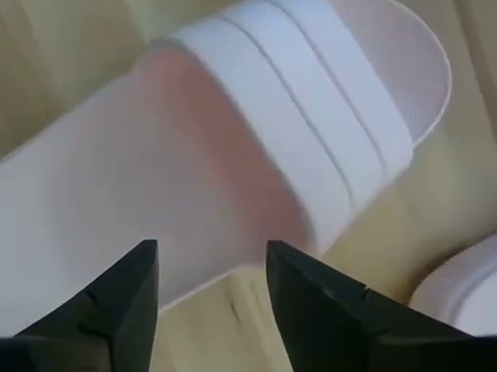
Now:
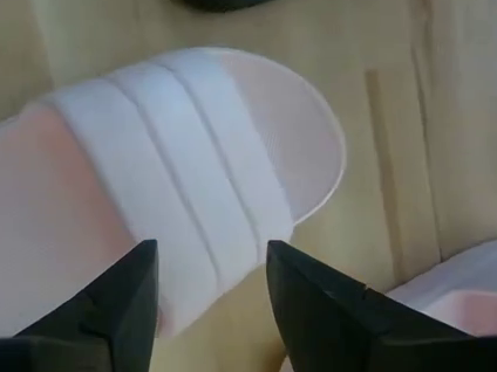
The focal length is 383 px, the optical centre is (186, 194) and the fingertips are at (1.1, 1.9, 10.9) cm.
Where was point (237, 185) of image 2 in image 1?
[357, 109]
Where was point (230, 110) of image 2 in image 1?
[337, 36]
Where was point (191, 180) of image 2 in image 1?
[314, 107]
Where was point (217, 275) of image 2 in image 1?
[350, 197]
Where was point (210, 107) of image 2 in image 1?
[319, 34]
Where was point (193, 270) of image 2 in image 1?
[329, 193]
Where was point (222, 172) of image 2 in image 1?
[340, 97]
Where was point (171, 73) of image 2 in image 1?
[276, 6]
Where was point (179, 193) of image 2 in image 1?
[306, 119]
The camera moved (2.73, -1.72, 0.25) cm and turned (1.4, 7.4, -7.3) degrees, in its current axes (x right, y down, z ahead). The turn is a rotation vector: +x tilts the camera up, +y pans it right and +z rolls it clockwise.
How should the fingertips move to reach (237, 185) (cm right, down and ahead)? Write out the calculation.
Match in image 1: (357, 109)
Lens distortion: small
With the camera's turn undone = (357, 109) rotated by (-1.4, -7.4, 7.3) degrees = (308, 141)
Disparity in x = 308 - 237 = 71 px
Pixels from centre = 308 - 186 = 122 px
Depth = (focal length * move right - pixels from centre * move ahead) / disparity = (383 * 2.73 - 122 * 0.25) / 71 = (1045.59 - 30.5) / 71 = 1015.09 / 71 = 14.3 cm
Right of the camera = (x - centre x) * depth / focal length = (237 - 186) * 14.3 / 383 = 1.9 cm
Down from the camera = (y - centre y) * depth / focal length = (185 - 194) * 14.3 / 383 = -0.3 cm
From the fingertips = (right, down, depth) - fingertips = (1.9, -0.3, 14.3) - (1.1, 1.9, 10.9) = (0.8, -2.2, 3.4) cm
Between the fingers? no
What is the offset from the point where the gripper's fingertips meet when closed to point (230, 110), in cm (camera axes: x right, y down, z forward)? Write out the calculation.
Match in image 1: (337, 36)
Lens distortion: small
With the camera's turn undone = (337, 36) rotated by (-1.4, -7.4, 7.3) degrees = (298, 70)
Disparity in x = 298 - 230 = 68 px
Pixels from centre = 298 - 186 = 112 px
Depth = (focal length * move right - pixels from centre * move ahead) / disparity = (383 * 2.73 - 112 * 0.25) / 68 = (1045.59 - 28) / 68 = 1017.59 / 68 = 15.0 cm
Right of the camera = (x - centre x) * depth / focal length = (230 - 186) * 15.0 / 383 = 1.7 cm
Down from the camera = (y - centre y) * depth / focal length = (110 - 194) * 15.0 / 383 = -3.3 cm
From the fingertips = (right, down, depth) - fingertips = (1.7, -3.3, 15.0) - (1.1, 1.9, 10.9) = (0.6, -5.2, 4.1) cm
Between the fingers? no
